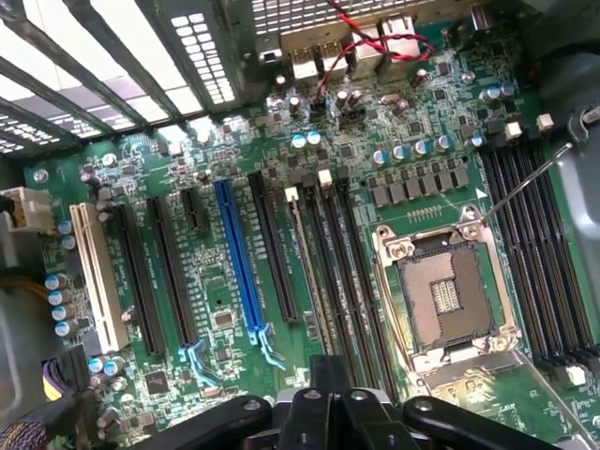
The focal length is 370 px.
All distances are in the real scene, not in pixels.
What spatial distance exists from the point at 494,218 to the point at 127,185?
229mm

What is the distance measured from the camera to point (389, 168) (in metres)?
0.23

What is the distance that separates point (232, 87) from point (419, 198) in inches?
5.05

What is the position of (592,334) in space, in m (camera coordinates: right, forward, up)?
(0.183, 0.228, -0.066)

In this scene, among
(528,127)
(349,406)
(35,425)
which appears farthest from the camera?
(528,127)

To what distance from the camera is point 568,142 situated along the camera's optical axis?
22.4 cm

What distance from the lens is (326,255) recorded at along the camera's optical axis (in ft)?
0.73

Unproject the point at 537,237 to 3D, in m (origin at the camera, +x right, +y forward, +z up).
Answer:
(0.149, 0.228, -0.005)

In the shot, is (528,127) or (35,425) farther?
(528,127)

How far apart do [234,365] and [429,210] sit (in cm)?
15.2

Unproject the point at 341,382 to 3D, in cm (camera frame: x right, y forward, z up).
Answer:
(1.3, 11.3, -4.7)

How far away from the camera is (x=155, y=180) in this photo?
225 millimetres

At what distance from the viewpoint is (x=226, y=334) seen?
0.731 ft

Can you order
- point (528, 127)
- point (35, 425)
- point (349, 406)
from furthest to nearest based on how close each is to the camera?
point (528, 127)
point (35, 425)
point (349, 406)

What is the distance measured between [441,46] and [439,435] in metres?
0.23

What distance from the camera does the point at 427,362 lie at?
0.22 m

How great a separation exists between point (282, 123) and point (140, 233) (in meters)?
0.11

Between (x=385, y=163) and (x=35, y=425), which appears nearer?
(x=35, y=425)

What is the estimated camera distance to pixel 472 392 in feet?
0.74

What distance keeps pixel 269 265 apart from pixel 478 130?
0.16 meters

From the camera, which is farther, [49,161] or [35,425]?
[49,161]

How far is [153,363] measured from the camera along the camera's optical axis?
22.1 centimetres

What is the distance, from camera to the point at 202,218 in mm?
216
